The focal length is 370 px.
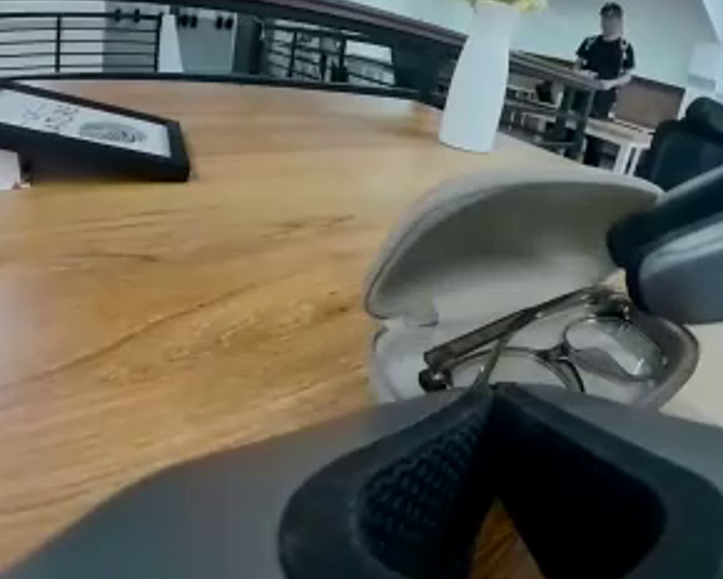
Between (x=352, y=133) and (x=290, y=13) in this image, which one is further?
(x=290, y=13)

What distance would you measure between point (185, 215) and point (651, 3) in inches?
243.16

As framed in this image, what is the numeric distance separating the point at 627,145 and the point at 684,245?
7.583 feet

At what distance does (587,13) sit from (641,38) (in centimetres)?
90.8

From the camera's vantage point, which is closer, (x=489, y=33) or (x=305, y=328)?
(x=305, y=328)

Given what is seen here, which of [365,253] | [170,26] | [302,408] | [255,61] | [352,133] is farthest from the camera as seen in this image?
[255,61]

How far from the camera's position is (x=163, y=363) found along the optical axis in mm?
160

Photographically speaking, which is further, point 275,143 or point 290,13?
point 290,13

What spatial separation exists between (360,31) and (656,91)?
5.405m

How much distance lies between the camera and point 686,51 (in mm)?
3056

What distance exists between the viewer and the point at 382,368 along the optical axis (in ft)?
0.542

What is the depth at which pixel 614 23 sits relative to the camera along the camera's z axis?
209.6 centimetres

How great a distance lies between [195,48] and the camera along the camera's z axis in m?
5.055

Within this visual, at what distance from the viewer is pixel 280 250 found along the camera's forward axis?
0.795 feet

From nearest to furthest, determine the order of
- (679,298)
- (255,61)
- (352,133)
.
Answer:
(679,298) → (352,133) → (255,61)

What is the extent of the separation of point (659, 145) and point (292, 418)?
5.114ft

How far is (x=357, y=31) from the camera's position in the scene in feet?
3.017

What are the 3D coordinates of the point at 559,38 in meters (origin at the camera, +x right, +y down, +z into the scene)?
(2.766, -3.687, 4.178)

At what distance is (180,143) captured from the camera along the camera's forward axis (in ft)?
1.134

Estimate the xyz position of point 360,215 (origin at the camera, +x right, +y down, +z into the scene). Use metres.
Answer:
(-0.002, -0.057, 0.298)

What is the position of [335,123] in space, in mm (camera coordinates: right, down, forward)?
(-51, -257, 568)

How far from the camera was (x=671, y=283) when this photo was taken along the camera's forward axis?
79 millimetres

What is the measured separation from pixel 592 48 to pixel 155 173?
11.371 ft
